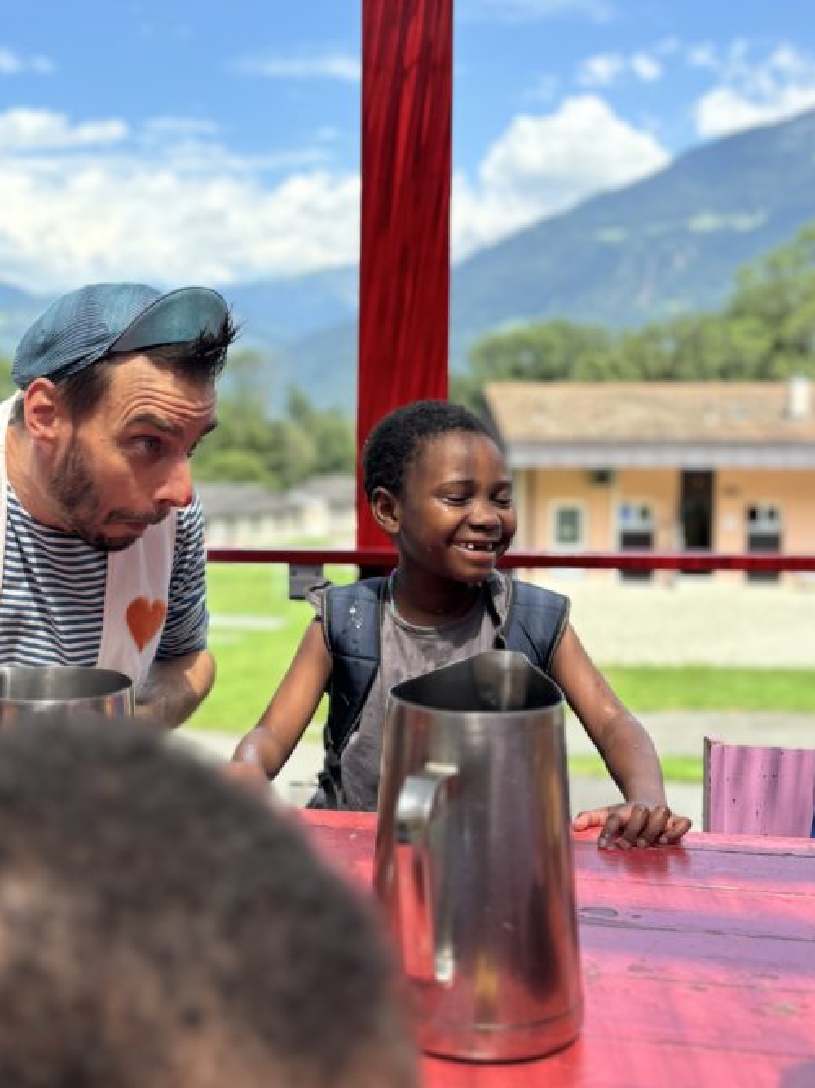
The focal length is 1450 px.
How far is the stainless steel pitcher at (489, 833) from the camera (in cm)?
98.2
